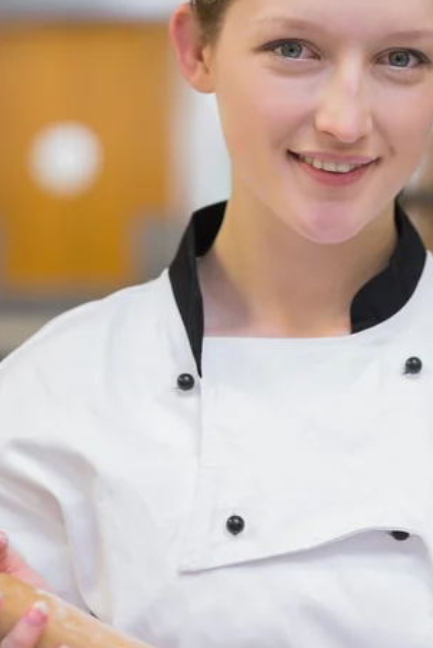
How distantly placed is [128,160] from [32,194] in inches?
28.0

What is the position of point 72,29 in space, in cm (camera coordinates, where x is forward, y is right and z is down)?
(785, -94, -193)

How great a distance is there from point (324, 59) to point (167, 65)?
6211 mm

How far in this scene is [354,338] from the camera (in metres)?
1.08

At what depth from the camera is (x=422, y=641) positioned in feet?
3.22

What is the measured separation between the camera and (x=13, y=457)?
1063 millimetres

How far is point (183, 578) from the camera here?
1.00 meters

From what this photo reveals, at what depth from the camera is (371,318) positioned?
42.8 inches

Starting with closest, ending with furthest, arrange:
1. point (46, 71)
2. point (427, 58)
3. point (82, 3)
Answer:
point (427, 58) → point (82, 3) → point (46, 71)

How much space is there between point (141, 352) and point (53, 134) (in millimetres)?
6976

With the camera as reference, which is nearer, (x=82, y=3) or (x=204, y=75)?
(x=204, y=75)

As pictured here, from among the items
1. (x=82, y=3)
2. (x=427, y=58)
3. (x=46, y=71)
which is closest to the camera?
(x=427, y=58)

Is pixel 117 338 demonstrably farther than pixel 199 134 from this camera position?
No

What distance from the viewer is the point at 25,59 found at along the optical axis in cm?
785

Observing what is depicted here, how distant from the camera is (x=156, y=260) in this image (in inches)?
218

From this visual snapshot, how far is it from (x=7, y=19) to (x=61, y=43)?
2609 millimetres

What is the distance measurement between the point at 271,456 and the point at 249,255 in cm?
21

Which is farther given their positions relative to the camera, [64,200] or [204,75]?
[64,200]

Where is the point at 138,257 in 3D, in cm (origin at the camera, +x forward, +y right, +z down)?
(738, -48, -41)

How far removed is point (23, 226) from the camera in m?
8.15

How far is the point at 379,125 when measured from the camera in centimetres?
96

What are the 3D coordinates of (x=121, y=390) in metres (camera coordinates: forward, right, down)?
(1.08, -0.09, 0.06)

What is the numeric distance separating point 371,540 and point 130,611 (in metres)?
0.21
